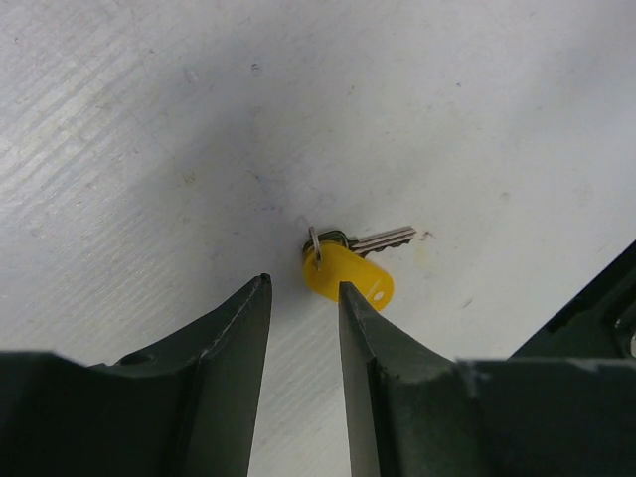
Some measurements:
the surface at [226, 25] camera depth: 0.125 meters
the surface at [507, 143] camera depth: 0.179 meters
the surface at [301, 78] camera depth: 0.138 meters
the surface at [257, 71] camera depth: 0.133 meters
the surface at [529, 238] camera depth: 0.203 meters
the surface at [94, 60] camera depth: 0.116 meters
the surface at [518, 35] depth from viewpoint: 0.163 meters
